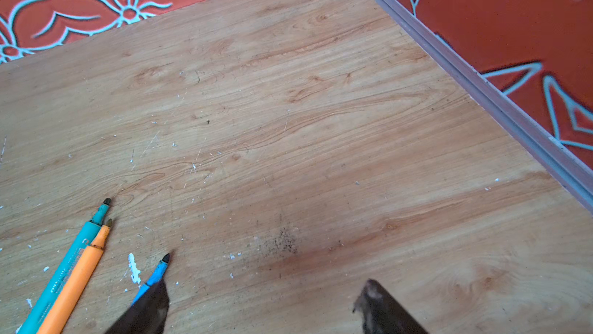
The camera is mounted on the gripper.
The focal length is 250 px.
(1) distance left right from fingers to the green pen located at x=28, y=329 in cm? A rough figure will do. Reply in plain English.
Solution: Close to 19 centimeters left.
(2) Please report the up or down distance, in the wrist camera image, between the gripper's pointing line and the green pen located at x=28, y=329. Report lengths in cm. A rough figure will do. Reply in plain English.
Solution: Around 12 centimeters down, I think.
(3) how far in front of the tool tip is the green pen located at x=28, y=329, along the approach
Report lengths in cm. A rough figure will do. Reply in plain English.
Solution: Estimated 6 centimeters.
